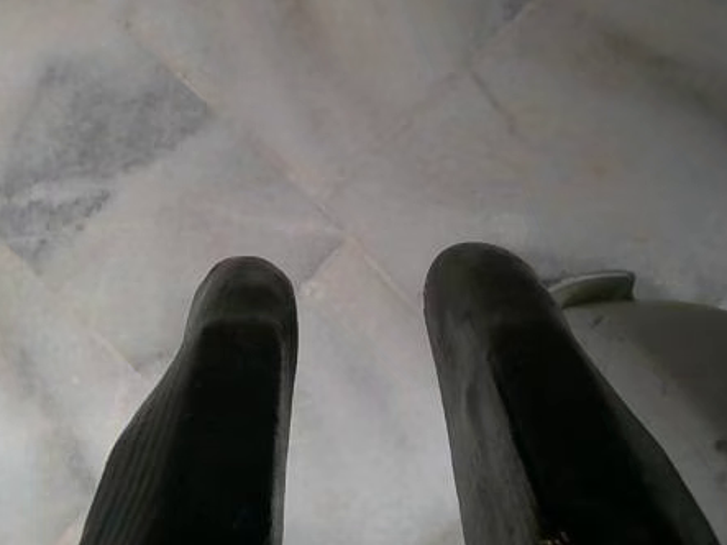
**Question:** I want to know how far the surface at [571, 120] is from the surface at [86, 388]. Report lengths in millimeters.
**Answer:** Approx. 538 mm

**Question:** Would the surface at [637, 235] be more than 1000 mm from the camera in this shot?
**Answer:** No

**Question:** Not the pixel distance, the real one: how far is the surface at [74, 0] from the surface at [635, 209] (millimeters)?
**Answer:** Approx. 578 mm

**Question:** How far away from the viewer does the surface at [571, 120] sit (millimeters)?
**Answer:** Approx. 625 mm

